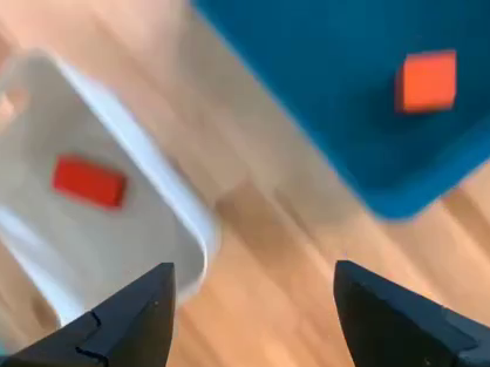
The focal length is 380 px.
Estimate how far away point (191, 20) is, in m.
0.300
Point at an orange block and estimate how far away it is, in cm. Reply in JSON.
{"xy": [424, 87], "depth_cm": 24.2}
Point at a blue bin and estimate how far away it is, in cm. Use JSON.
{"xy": [324, 47], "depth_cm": 28.1}
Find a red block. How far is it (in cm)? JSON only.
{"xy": [94, 183], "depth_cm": 31.9}
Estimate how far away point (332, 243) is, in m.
0.296
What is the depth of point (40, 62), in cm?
25.9
